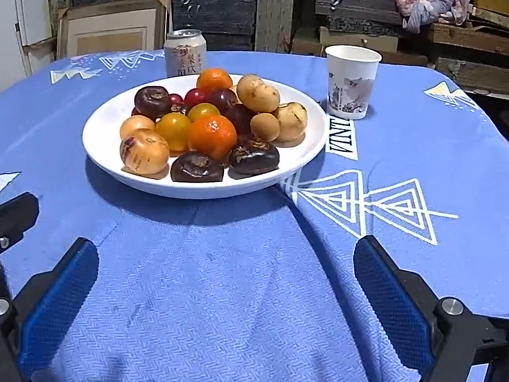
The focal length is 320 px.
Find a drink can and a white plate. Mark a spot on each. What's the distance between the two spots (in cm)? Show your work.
Drink can: pixel (185, 53), depth ≈ 45.0 cm
White plate: pixel (100, 132), depth ≈ 32.6 cm
Difference across the image ≈ 14.4 cm
Depth difference = 45.0 - 32.6 = 12.4 cm
Total distance = √(difference across the image² + depth difference²) = √(14.4² + 12.4²) = 19.0 cm
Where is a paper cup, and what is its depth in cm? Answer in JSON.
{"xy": [350, 81], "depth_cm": 36.3}
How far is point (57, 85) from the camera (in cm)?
55.1
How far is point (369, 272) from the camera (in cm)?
9.6
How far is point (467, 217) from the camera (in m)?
0.222
